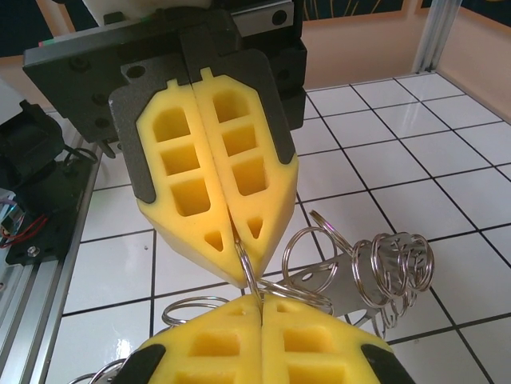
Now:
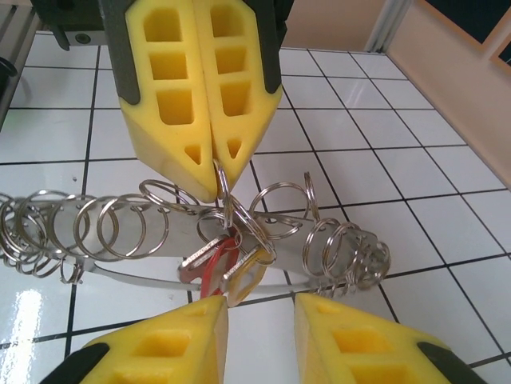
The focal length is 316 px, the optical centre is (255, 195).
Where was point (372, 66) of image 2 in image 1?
[422, 87]
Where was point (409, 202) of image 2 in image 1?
[484, 233]
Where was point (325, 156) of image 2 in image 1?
[380, 194]
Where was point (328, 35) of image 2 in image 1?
[370, 65]
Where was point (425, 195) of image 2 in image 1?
[504, 222]
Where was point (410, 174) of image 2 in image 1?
[482, 199]
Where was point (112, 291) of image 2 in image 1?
hidden
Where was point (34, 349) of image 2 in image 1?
out of view
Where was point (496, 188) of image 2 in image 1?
out of view
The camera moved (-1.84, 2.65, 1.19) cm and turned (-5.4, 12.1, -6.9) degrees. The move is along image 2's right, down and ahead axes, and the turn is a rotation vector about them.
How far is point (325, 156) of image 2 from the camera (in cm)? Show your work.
Same point in image 1: (380, 194)
Lens distortion: small
With the camera's turn undone = (380, 194) rotated by (5.4, -12.1, 6.9) degrees = (309, 175)
Disparity in y = 175 − 156 = 19 px
Pixels from centre = 175 − 195 = -20 px
Depth = (focal length × move down − pixels from centre × move ahead) ÷ disparity = (316 × 2.65 − (-20) × 1.19) ÷ 19 = (837.4 − (-23.8)) ÷ 19 = 861.2 ÷ 19 = 45.3 cm
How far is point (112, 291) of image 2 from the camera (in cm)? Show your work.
Same point in image 1: hidden, so can't triangulate
Depth by eye ≈ 28.6 cm
